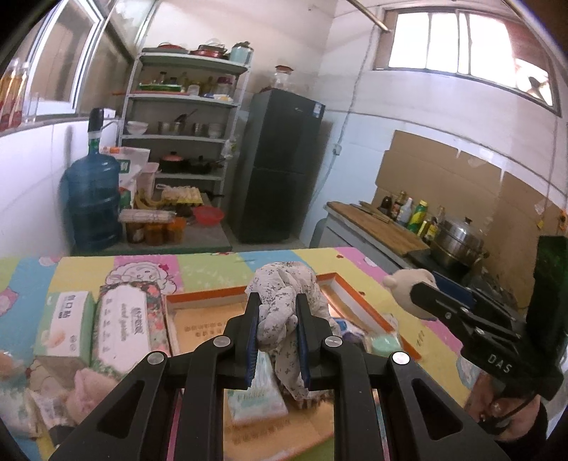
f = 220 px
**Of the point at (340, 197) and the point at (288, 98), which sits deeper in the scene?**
The point at (340, 197)

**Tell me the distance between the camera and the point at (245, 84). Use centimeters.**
148 centimeters

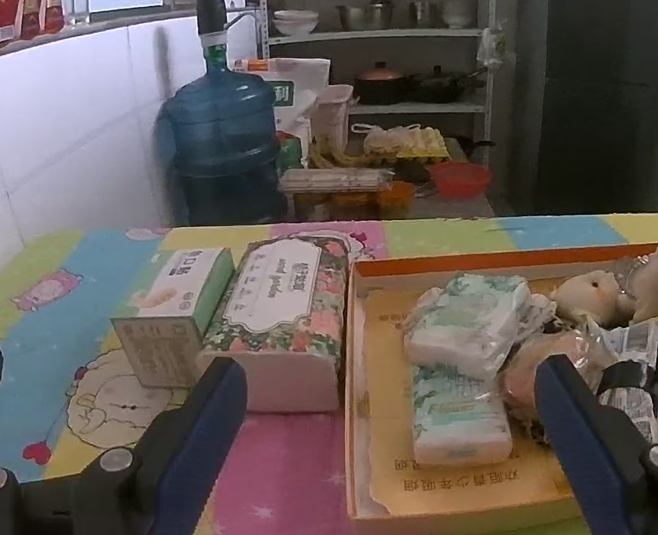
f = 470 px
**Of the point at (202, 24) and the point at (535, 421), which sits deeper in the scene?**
The point at (202, 24)

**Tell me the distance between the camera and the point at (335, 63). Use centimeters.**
211 centimeters

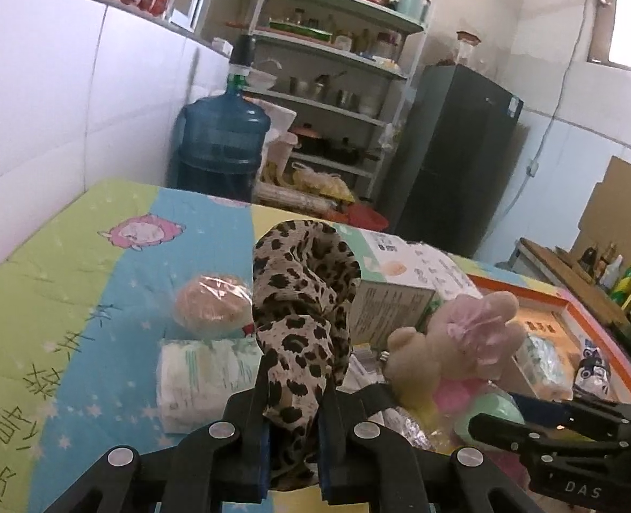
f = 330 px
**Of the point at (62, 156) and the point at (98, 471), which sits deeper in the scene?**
The point at (62, 156)

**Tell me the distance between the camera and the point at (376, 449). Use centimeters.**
7 centimeters

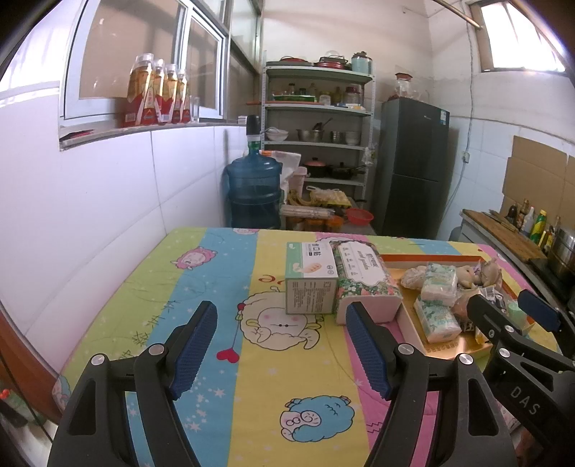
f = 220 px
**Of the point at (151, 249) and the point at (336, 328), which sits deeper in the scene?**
The point at (151, 249)

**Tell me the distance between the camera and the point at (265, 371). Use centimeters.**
22 centimeters

